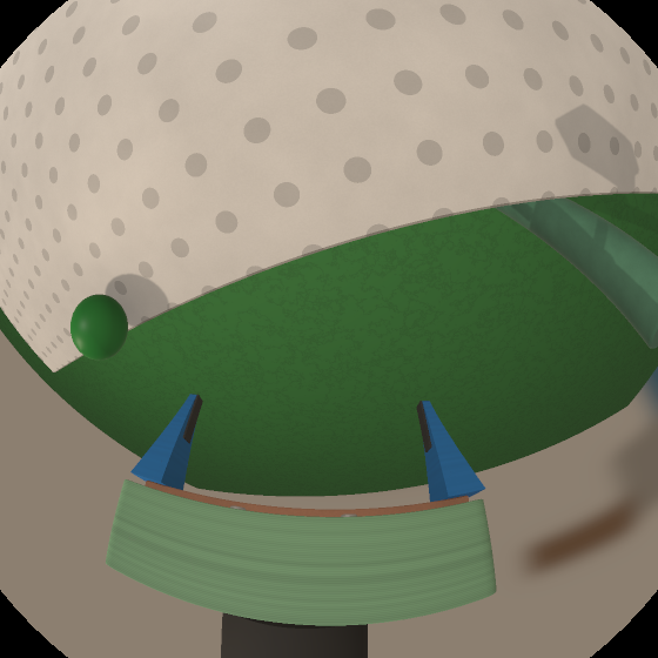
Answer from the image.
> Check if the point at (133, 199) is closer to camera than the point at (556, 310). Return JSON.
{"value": true}
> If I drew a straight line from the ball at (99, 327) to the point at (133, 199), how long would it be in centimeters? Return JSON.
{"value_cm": 7.5}
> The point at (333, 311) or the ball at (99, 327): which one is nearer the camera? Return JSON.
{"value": "ball at (99, 327)"}
